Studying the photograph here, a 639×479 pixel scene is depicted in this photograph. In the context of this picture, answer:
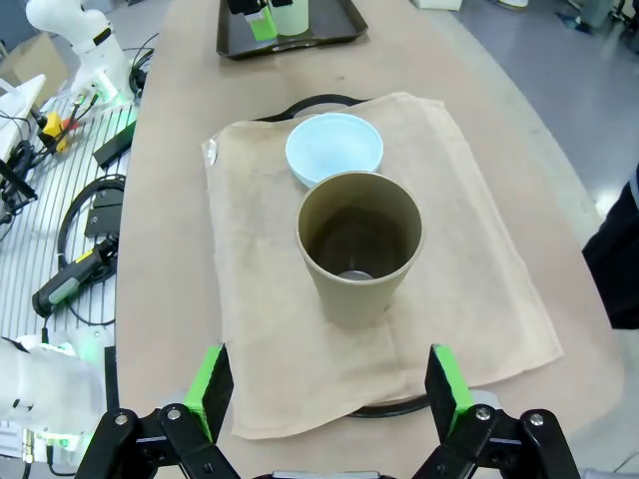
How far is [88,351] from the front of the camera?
0.503 metres

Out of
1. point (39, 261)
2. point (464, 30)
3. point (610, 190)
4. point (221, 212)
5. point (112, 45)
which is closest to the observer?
point (221, 212)

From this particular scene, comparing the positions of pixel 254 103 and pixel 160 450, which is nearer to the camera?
pixel 160 450

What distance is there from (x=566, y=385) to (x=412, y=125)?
0.385 meters

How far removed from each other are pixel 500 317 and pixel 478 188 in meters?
0.181

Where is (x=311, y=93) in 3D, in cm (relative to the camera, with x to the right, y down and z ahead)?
(-2.2, -24.7, 53.9)

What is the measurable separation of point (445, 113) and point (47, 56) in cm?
300.5

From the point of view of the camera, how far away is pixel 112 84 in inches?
29.95

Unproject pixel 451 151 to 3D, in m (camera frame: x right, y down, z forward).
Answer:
(0.176, -0.135, 0.468)

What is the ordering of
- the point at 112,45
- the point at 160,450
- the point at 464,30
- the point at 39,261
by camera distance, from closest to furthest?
the point at 160,450
the point at 39,261
the point at 112,45
the point at 464,30

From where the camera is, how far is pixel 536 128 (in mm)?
1660

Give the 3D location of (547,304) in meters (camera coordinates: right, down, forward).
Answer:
(0.261, 0.065, 0.366)

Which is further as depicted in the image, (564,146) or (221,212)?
(564,146)

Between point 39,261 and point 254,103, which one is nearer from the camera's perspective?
point 254,103

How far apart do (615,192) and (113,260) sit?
2.154 m

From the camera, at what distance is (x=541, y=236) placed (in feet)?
1.333

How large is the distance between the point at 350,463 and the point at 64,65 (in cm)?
330.2

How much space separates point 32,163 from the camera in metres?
0.691

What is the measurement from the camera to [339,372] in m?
0.339

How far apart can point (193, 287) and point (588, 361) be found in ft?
1.555

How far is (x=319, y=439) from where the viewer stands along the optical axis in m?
0.320

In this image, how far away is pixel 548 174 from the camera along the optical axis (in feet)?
5.005

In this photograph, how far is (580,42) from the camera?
212.8 centimetres
